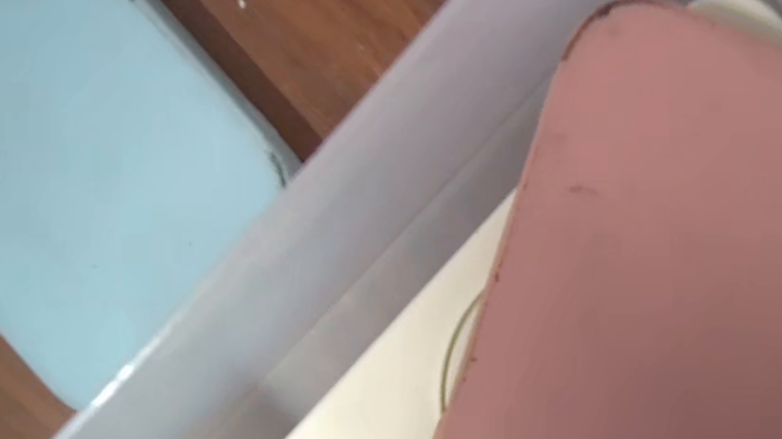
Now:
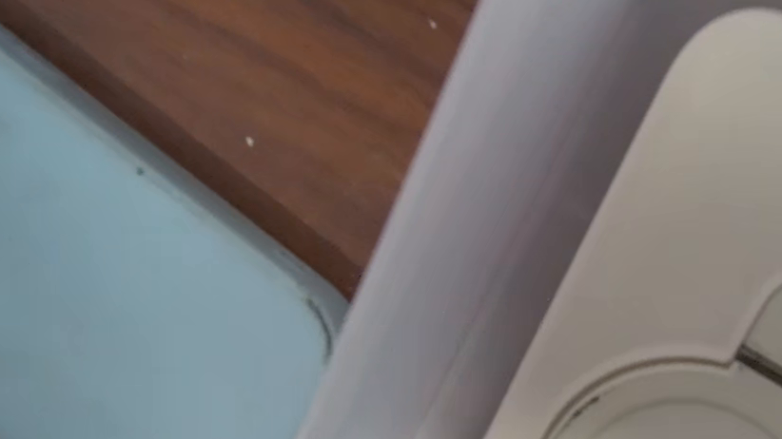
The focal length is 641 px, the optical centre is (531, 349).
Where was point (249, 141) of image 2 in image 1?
[241, 3]
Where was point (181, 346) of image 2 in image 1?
[133, 171]
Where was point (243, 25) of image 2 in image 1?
out of view
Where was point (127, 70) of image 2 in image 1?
out of view
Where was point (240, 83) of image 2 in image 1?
out of view
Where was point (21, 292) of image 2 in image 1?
out of view
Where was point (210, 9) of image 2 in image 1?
out of view
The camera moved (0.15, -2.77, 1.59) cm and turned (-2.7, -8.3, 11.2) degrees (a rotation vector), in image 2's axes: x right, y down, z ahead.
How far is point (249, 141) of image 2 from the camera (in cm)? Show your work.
Match in image 1: (241, 3)
Lens distortion: small, but non-square pixels can throw off triangulation
Depth by eye ≈ 13.9 cm
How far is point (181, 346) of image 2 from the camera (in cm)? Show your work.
Match in image 1: (133, 171)
Lens distortion: small, but non-square pixels can throw off triangulation
Depth by eye ≈ 13.8 cm
